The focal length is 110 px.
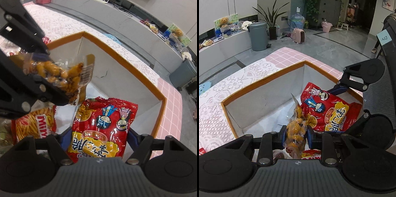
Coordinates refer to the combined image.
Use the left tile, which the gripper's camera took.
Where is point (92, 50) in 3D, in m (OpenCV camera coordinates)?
(-0.012, -0.100, 0.219)

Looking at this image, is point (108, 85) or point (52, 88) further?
point (108, 85)

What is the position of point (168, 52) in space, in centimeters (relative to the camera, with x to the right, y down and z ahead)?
(92.0, -62.4, 121.1)

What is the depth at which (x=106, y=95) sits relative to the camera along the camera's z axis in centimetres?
27.9

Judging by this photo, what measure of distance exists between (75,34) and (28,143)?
193 millimetres

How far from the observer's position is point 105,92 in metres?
0.28

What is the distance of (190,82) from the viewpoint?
4.370ft

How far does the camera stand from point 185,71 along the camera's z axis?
1068mm

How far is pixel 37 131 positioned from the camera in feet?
0.48

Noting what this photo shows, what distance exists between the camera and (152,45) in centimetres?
129.0

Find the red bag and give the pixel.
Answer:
(102, 129)

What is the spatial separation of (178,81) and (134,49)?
72.8 cm

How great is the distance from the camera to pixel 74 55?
0.791 ft

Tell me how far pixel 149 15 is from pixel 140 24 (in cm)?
34.6

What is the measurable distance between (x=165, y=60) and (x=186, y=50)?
402 mm

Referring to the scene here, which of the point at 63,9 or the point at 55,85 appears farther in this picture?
the point at 63,9

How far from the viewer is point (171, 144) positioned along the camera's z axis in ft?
0.24

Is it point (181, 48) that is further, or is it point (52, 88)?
point (181, 48)
